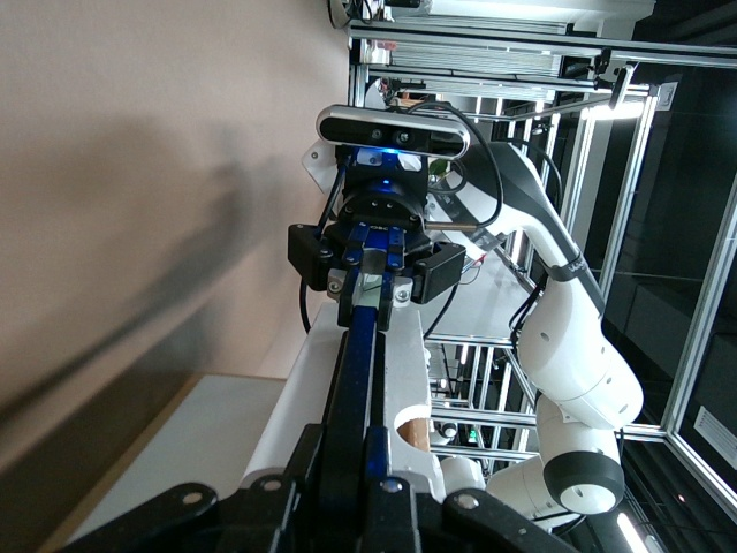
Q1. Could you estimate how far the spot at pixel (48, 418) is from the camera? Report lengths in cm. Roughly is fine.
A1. 23 centimeters or so.

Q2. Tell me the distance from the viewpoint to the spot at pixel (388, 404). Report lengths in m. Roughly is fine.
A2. Estimated at 0.19 meters.

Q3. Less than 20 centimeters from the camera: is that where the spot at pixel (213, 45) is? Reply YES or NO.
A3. NO

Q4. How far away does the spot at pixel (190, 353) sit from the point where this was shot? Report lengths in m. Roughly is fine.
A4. Approximately 0.40 meters.

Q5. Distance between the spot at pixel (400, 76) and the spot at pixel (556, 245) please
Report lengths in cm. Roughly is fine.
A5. Just about 160 centimeters.

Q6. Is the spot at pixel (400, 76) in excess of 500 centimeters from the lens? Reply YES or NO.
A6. NO

